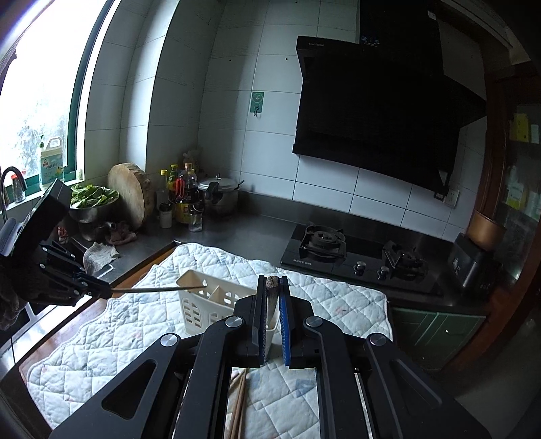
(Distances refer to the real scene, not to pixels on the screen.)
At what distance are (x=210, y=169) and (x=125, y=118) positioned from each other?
2.075 ft

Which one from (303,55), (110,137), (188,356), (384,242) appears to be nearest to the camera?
(188,356)

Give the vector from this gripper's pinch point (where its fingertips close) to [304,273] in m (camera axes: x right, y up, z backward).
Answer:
(0.124, -0.120, -0.611)

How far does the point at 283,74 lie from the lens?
36.11 inches

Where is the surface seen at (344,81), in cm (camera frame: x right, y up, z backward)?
(36.3, 71.6, -77.1)

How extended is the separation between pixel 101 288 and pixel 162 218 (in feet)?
2.440

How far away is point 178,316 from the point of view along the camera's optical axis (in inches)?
17.10

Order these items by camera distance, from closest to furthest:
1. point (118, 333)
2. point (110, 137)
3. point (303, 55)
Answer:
point (118, 333) → point (303, 55) → point (110, 137)

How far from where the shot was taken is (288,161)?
1.098 metres

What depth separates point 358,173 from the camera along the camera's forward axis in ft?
3.324

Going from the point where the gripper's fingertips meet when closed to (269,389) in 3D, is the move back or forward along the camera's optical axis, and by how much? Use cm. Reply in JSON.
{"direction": "forward", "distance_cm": 17.6}

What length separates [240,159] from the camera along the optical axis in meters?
1.166

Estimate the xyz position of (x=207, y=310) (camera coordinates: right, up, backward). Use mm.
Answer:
(-108, -140, -331)

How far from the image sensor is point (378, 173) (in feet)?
3.213

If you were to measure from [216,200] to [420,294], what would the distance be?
3.319ft

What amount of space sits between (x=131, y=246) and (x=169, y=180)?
1.316ft

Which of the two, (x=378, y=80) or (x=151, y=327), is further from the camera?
(x=378, y=80)

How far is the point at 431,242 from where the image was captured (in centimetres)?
98.0

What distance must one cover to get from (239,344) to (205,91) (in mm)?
1401

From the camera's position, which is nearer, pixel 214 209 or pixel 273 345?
pixel 273 345

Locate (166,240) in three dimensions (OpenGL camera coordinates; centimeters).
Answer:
(-42.9, -4.5, -79.0)

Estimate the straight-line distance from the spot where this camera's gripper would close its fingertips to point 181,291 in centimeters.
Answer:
27.2

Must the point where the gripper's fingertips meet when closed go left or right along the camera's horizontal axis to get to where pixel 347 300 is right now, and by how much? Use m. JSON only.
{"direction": "right", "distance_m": 0.233}

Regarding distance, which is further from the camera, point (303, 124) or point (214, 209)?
point (214, 209)

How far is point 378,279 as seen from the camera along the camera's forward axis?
745 millimetres

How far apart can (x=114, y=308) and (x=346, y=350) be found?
0.542 metres

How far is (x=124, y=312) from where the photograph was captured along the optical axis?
38.7cm
